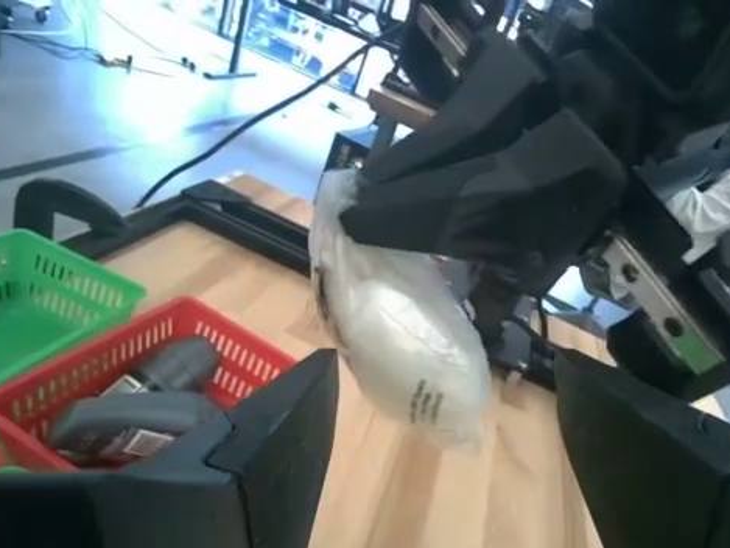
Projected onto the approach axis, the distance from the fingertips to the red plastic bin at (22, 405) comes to 13.9 cm.
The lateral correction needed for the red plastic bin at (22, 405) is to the left.
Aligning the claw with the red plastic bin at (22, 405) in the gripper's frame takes 22.4 cm to the left and 10.2 cm down.
